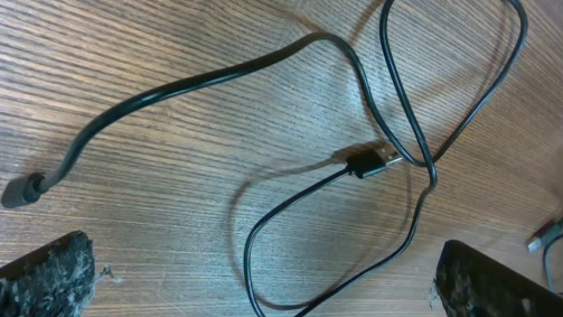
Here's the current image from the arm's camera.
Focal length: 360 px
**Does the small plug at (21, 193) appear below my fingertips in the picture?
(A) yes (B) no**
(B) no

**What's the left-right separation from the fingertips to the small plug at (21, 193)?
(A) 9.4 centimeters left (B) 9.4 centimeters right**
(A) 9.4 centimeters left

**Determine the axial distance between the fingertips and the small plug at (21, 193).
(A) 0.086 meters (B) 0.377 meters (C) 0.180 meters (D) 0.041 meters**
(D) 0.041 meters

